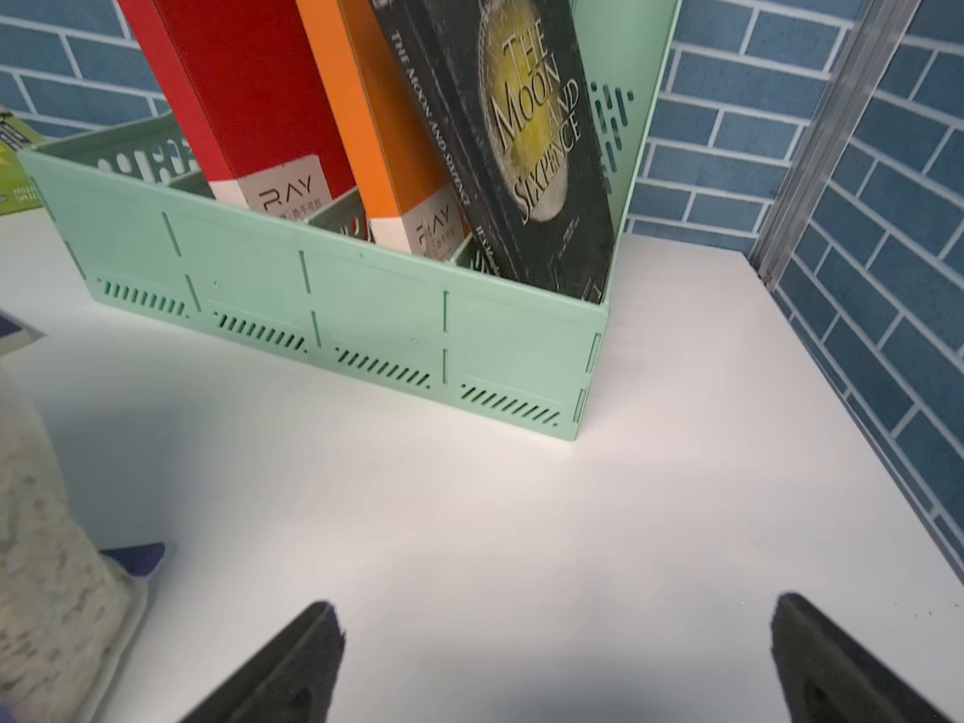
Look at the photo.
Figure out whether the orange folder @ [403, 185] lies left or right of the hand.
Hmm, left.
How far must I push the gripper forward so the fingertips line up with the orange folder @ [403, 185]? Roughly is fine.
7 in.
